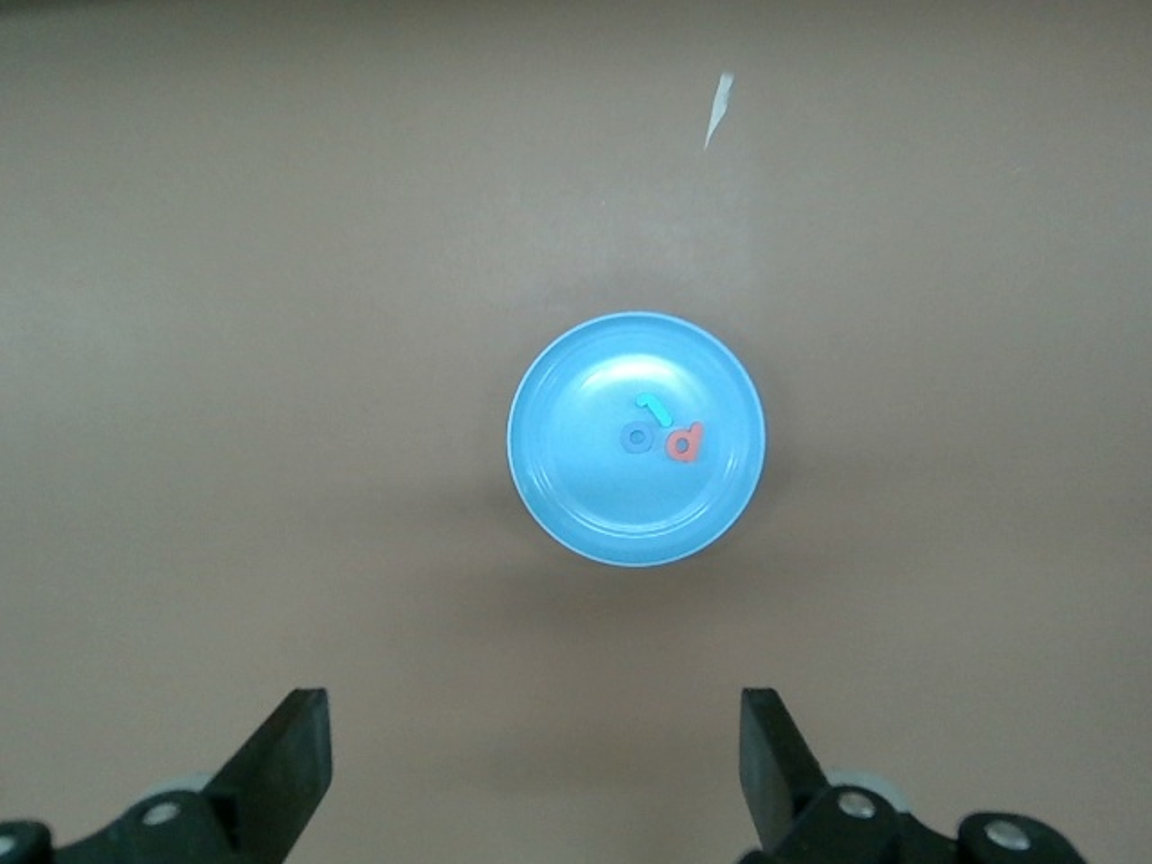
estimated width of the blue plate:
19.7 cm
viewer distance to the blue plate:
54.8 cm
